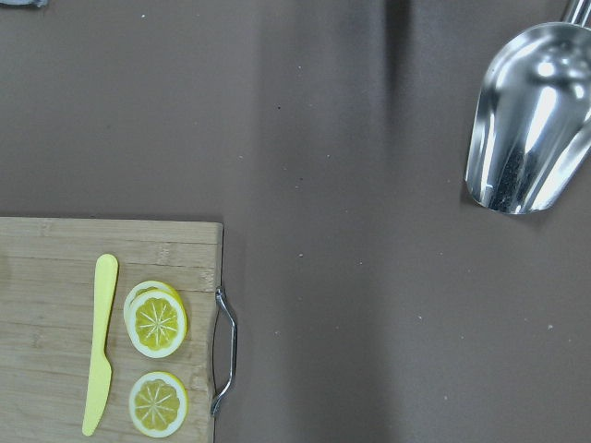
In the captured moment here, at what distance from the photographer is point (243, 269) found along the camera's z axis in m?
0.411

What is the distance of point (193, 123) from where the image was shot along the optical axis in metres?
0.432

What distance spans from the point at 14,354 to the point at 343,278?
1.135ft

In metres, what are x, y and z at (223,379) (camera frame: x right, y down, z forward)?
(-0.069, 0.152, 0.406)

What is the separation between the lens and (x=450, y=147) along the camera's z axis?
0.381 m

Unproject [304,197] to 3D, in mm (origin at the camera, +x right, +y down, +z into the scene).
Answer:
(7, -22, 404)

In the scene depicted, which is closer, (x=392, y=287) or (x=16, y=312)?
(x=392, y=287)

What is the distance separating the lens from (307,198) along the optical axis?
40.3 centimetres

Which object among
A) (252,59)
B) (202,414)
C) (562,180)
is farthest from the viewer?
(252,59)

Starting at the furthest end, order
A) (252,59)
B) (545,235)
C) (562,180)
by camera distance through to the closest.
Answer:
1. (252,59)
2. (545,235)
3. (562,180)

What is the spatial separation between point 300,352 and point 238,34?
1.039 feet

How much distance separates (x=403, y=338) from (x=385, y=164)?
156mm

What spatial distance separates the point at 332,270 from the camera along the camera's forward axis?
0.393 metres

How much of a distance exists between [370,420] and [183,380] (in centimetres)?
17.4

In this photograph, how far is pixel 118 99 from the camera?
451mm

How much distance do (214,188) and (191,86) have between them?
0.109 metres

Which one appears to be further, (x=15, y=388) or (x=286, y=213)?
(x=15, y=388)

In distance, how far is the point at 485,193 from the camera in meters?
0.358

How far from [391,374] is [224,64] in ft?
1.103

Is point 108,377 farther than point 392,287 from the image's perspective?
Yes

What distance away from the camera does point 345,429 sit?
38.1cm

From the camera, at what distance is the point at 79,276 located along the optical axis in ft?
1.400

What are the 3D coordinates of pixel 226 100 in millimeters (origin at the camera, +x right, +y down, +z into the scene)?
(-70, -120, 426)
